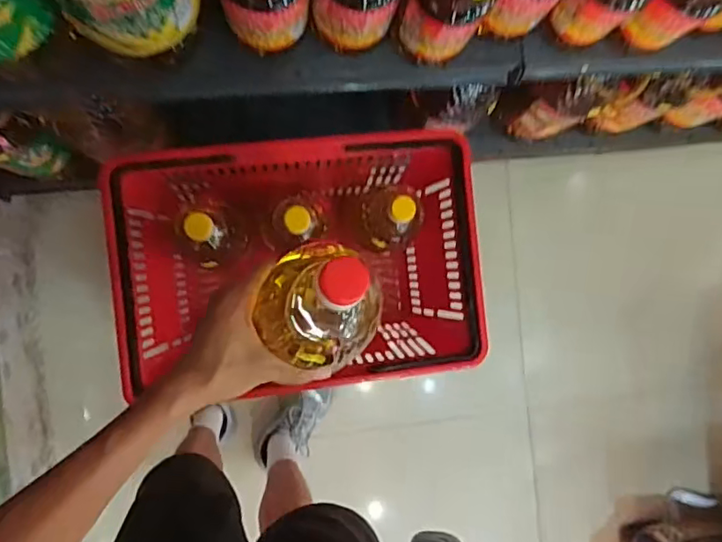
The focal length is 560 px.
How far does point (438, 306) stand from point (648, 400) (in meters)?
0.922

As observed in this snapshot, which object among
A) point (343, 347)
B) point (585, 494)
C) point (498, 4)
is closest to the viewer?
point (343, 347)

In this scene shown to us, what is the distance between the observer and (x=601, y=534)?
1.323 meters

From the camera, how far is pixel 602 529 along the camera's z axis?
1.321 m

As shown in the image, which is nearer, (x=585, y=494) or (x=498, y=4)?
(x=498, y=4)

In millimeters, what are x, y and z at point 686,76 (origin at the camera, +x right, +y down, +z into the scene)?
(520, -310, 889)

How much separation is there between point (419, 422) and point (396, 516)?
0.257 meters

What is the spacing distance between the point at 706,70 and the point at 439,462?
1065 millimetres

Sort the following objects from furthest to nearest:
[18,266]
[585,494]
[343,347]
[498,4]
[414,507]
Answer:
[414,507]
[585,494]
[18,266]
[498,4]
[343,347]

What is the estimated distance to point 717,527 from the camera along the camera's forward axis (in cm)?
122.9

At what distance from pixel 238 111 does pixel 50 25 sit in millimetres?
522

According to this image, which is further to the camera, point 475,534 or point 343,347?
point 475,534

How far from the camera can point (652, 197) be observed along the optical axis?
1400 mm

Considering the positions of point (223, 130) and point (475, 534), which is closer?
point (223, 130)

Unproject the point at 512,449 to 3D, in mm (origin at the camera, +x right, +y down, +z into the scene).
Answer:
(371, 435, 1358)

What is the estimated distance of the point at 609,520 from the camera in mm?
1318

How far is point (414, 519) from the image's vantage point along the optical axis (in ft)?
4.805

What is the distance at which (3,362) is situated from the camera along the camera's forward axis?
3.360 ft

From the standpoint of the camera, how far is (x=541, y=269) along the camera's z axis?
4.427ft

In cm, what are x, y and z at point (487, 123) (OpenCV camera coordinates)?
(25.9, -30.2, 114.0)

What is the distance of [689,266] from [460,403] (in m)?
0.678

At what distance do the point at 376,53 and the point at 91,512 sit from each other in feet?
2.046

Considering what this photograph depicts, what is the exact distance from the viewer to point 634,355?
1.498 meters
